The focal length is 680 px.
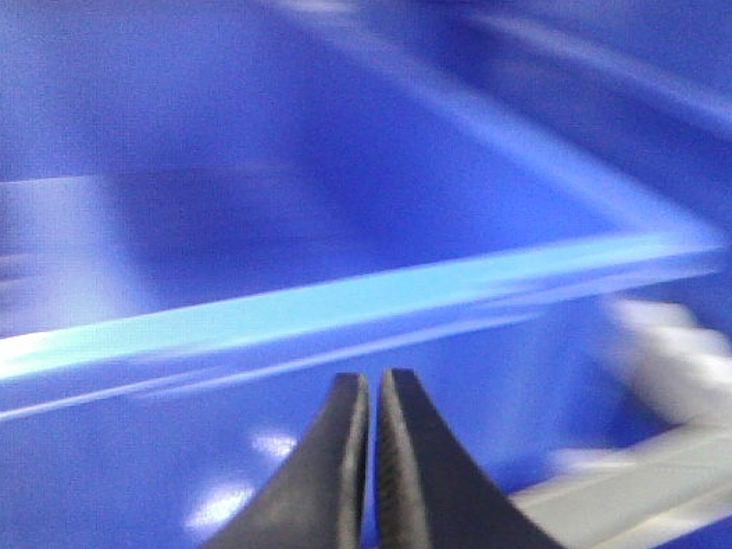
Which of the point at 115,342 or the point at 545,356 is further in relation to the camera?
the point at 545,356

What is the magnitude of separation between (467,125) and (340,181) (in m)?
0.20

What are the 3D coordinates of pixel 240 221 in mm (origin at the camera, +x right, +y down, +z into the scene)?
(-105, -44, 575)

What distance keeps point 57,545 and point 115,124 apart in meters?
0.41

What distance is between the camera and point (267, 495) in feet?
0.26

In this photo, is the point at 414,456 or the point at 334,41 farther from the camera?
the point at 334,41

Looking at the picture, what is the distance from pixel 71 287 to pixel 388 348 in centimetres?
31.2

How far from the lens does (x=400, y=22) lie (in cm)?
73.8

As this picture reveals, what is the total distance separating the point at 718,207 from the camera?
1.725 feet

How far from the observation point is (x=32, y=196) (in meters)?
0.56

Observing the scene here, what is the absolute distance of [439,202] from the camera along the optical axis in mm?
455

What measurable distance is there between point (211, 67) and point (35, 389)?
44.8 centimetres

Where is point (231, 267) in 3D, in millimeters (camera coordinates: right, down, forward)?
(-102, -5, 521)

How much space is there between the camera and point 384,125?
0.50 meters

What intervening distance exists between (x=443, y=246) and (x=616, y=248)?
175 millimetres

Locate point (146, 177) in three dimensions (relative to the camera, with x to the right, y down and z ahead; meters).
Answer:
(-0.198, -0.088, 0.617)

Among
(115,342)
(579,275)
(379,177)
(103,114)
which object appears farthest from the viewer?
(103,114)

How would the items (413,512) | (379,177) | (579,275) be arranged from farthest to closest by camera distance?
(379,177) > (579,275) > (413,512)

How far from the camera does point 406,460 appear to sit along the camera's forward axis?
0.09 metres

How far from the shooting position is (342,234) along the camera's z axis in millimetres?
576

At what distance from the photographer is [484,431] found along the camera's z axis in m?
0.33

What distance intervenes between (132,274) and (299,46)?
24.7 cm

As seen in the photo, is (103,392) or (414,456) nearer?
(414,456)
